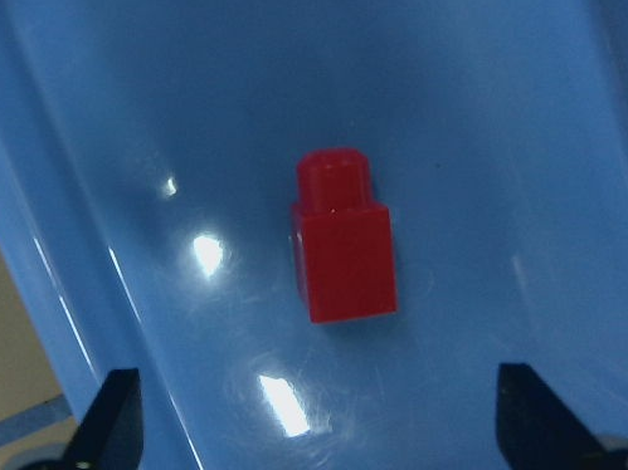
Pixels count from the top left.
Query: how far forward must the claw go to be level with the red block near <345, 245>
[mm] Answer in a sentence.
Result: Measured along the approach axis, the fingertips are short of the red block near <345, 245> by 44 millimetres.
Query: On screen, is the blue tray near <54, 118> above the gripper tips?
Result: Yes.
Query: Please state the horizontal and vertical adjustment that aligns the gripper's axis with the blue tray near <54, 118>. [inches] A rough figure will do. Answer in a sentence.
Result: In gripper coordinates, pointing the fingers straight at the blue tray near <54, 118> calls for a shift of 4 inches to the left and 3 inches up.
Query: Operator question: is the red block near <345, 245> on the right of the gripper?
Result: yes
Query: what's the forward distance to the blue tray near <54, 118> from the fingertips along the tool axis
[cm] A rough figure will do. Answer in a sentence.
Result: The forward distance from the fingertips along the gripper's axis to the blue tray near <54, 118> is 6 centimetres.
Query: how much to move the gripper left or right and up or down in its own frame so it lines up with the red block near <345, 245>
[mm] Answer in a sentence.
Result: Aligning the claw with the red block near <345, 245> in the gripper frame takes 13 millimetres to the right and 27 millimetres up.
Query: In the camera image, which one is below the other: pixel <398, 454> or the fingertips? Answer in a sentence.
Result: In the camera image, pixel <398, 454> is below the fingertips.
